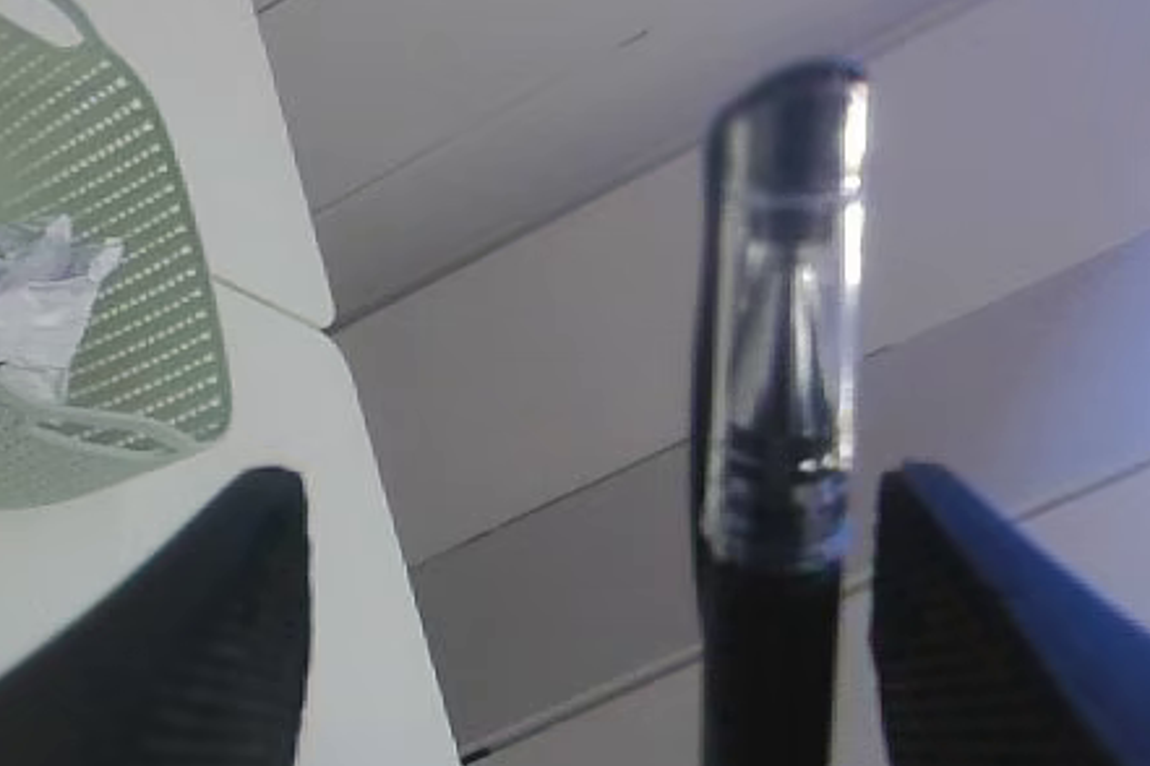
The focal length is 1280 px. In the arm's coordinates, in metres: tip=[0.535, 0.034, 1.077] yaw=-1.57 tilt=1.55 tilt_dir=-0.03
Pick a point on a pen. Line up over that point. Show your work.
Pen: at (781, 423)
Spot straight below the gripper: left of the picture
Error right in the picture ≈ -0.020 m (measured in the arm's xy plane; from this camera angle, the point appears right of the landing spot)
Error up in the picture ≈ -0.022 m
Picture right, in the arm's axes = (cos(yaw), sin(yaw)) = (cos(-1.57), sin(-1.57)) = (0.001, -1.000)
Picture up, in the arm's axes = (-sin(yaw), cos(yaw)) = (1.000, 0.001)
Move = error right × picture right + error up × picture up = -0.020 × (0.001, -1.000) + (-0.022) × (1.000, 0.001) = (-0.022, 0.020) m
Target = tip + move = (0.535, 0.034) + (-0.022, 0.020) = (0.513, 0.054) m
Length of the move = √((-0.022)² + 0.020²) = 0.030 m
Lined up to begin with (within 0.02 m)? 0.030 ≥ 0.02, so no
